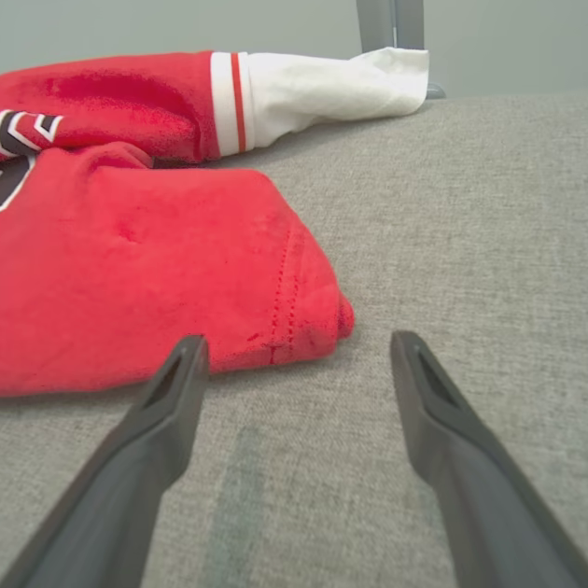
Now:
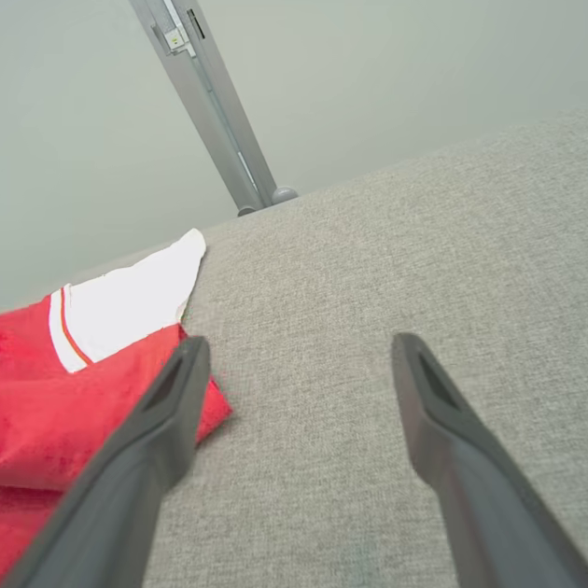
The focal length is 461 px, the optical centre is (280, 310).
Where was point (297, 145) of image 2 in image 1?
[473, 32]
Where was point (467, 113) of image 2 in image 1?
out of view
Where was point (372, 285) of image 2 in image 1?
out of view
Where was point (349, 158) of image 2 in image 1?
[533, 70]
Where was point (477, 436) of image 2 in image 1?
on the gripper
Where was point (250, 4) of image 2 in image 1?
out of view
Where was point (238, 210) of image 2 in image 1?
hidden
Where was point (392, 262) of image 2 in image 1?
out of view
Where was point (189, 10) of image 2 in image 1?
out of view
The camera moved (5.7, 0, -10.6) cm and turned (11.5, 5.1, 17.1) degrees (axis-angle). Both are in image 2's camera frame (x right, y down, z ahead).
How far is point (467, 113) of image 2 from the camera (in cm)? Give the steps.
Same point in image 1: out of view, so can't triangulate
Depth ≈ 62.0 cm
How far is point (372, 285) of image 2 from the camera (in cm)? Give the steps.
Same point in image 1: out of view, so can't triangulate
Depth ≈ 24.3 cm
